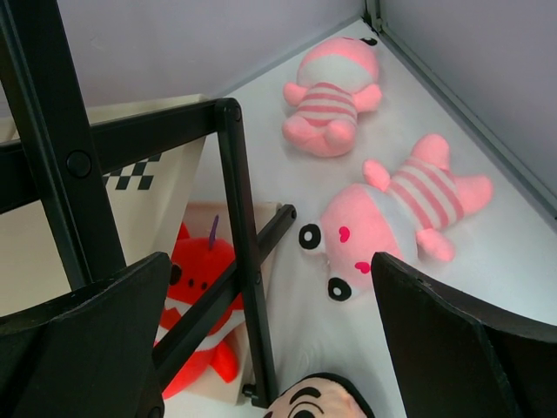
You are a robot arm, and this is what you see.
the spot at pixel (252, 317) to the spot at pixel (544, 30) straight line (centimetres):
37.1
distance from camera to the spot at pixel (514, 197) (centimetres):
37.9
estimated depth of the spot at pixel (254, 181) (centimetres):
51.0
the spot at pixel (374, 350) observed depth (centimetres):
36.4
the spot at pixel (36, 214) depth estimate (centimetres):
28.3
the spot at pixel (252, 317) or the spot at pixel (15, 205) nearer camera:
spot at pixel (15, 205)
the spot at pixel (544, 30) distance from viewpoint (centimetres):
30.3
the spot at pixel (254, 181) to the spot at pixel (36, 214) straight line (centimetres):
28.6
